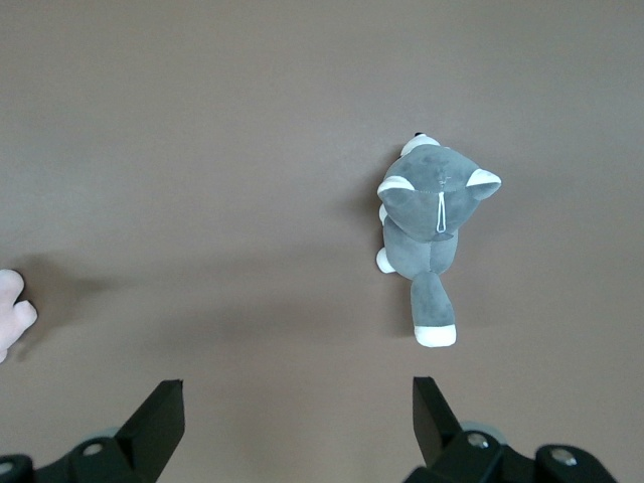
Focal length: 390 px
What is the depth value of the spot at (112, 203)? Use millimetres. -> 589 mm
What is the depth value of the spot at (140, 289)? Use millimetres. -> 606 mm
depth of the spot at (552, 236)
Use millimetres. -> 598 mm
